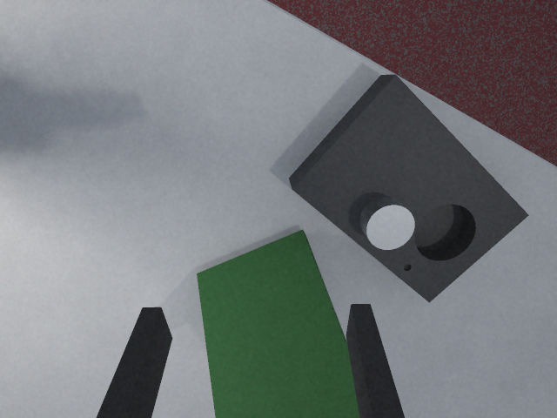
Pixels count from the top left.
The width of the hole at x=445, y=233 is 5.5 centimeters.
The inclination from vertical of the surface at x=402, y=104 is 90 deg.
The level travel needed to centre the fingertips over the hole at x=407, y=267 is 16.0 centimeters.
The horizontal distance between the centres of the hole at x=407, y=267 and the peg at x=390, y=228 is 5.7 centimeters.
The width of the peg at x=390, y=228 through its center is 3.9 centimeters.
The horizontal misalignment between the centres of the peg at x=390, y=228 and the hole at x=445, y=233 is 6.0 centimeters.
